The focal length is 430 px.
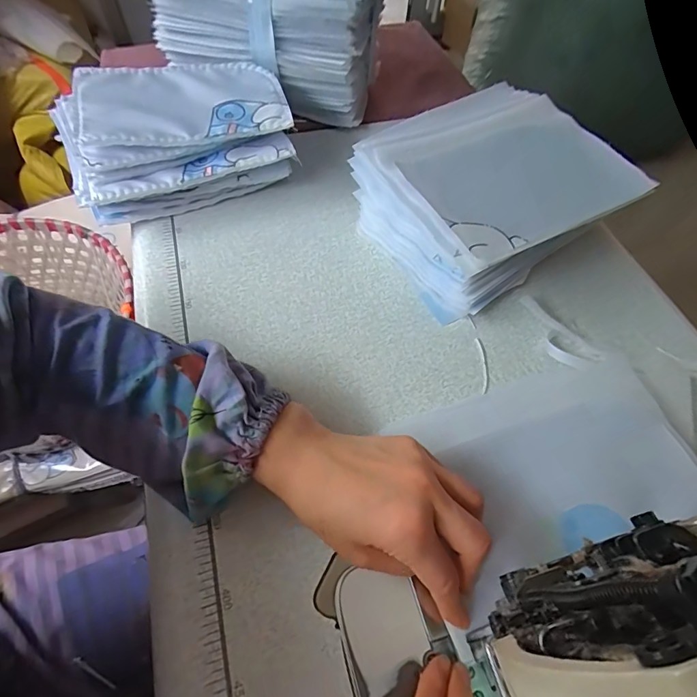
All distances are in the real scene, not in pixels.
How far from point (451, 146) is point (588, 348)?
23.0cm

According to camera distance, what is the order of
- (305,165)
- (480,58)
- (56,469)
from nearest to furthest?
(305,165)
(56,469)
(480,58)

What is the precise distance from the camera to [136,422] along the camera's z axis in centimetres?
28.1

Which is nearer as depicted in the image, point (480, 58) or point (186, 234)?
point (186, 234)

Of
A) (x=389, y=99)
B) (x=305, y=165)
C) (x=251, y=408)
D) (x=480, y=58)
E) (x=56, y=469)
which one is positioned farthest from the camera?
(x=480, y=58)

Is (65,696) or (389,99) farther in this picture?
(389,99)

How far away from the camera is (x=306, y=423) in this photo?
0.290 meters

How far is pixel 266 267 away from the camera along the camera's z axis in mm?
429

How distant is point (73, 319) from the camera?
286 millimetres

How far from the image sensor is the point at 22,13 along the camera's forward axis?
1.261 meters

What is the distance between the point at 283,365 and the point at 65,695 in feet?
1.154

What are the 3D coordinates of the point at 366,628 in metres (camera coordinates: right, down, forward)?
(0.012, 0.179, 0.273)

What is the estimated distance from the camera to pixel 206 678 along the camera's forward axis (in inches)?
10.07

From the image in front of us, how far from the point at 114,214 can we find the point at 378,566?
16.43 inches

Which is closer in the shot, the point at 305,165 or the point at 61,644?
the point at 61,644

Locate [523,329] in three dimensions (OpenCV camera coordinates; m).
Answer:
(0.164, -0.018, 0.401)

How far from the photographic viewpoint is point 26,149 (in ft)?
3.996

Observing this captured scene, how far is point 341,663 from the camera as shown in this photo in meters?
0.261

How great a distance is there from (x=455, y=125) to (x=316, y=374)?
11.35 inches

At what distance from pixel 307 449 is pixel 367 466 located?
40 millimetres

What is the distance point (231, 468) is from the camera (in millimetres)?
268

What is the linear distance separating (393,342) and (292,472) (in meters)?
0.165

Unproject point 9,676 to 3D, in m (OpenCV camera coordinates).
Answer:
(-0.286, 0.277, 0.361)
